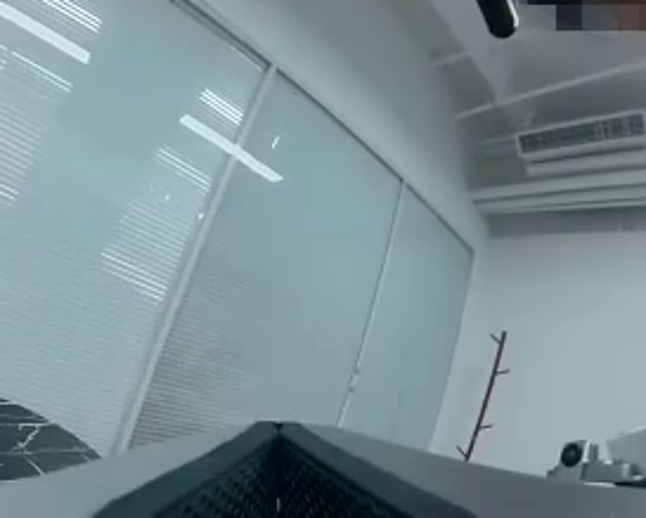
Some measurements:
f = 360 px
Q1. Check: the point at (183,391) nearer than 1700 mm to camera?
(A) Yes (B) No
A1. A

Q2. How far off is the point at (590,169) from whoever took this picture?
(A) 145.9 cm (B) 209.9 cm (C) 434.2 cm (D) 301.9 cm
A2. B

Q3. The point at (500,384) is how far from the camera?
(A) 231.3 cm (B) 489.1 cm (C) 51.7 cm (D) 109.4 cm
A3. A

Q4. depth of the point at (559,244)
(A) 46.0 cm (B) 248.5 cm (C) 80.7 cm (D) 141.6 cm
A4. B

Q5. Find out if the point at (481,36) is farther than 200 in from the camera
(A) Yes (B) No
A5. B

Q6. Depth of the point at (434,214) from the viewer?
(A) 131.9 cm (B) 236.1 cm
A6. B

